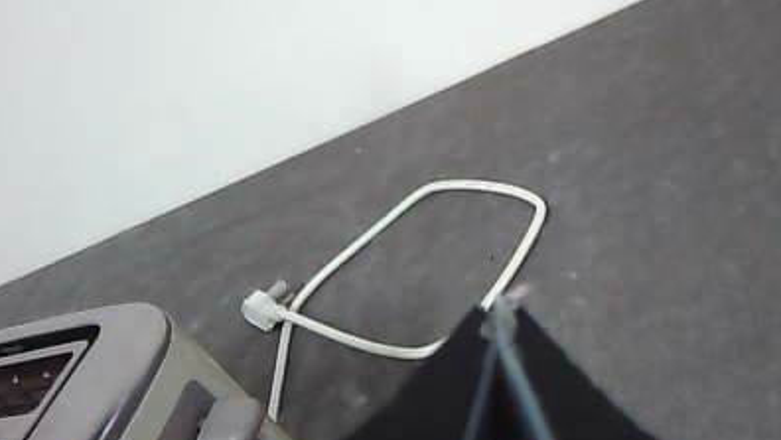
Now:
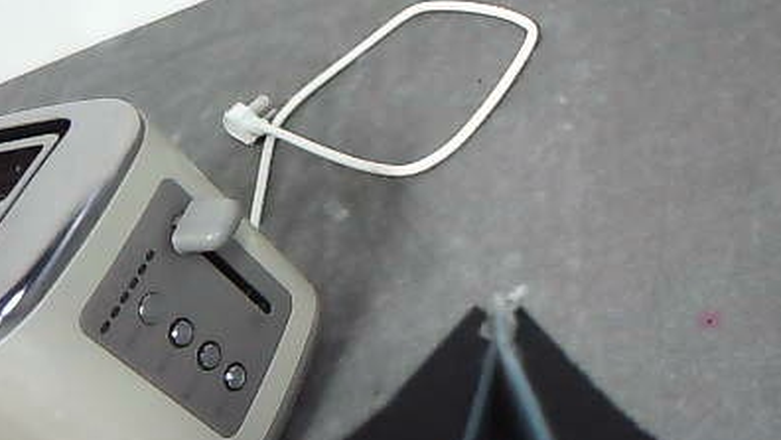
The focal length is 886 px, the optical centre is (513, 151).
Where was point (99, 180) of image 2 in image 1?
[127, 387]
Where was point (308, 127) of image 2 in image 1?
[325, 311]
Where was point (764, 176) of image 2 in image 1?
[776, 348]
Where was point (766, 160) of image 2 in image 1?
[777, 332]
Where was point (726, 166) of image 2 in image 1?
[739, 339]
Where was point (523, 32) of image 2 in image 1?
[532, 208]
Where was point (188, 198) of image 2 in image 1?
[211, 399]
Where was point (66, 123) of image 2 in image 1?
[95, 329]
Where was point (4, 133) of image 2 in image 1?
[35, 340]
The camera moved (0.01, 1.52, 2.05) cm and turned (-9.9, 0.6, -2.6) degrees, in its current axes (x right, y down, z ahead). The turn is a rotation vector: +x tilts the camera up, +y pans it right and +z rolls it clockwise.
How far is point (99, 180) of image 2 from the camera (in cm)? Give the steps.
Same point in image 1: (127, 387)
Lens distortion: small
Without the rotation = (127, 387) rotated by (9.9, -0.6, 2.6) degrees = (120, 212)
Disparity in y = 212 - 180 = 32 px
Pixels from centre = 212 - 151 = 61 px
Depth = (focal length * move down - pixels from centre * move ahead) / disparity = (886 * 1.52 - 61 * 2.05) / 32 = (1346.72 - 125.05) / 32 = 1221.67 / 32 = 38.2 cm
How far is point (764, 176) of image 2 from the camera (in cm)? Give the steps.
Same point in image 1: (776, 348)
Lens distortion: small
Without the rotation = (776, 348) rotated by (9.9, -0.6, 2.6) degrees = (754, 203)
Disparity in y = 203 - 176 = 27 px
Pixels from centre = 203 - 151 = 52 px
Depth = (focal length * move down - pixels from centre * move ahead) / disparity = (886 * 1.52 - 52 * 2.05) / 27 = (1346.72 - 106.6) / 27 = 1240.12 / 27 = 45.9 cm
